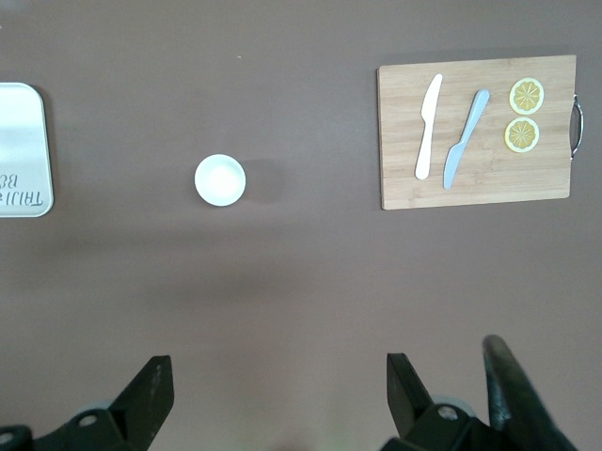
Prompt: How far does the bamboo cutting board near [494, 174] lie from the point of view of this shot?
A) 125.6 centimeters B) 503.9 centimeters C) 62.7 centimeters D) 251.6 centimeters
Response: C

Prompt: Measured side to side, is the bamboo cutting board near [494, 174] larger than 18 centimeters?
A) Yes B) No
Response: A

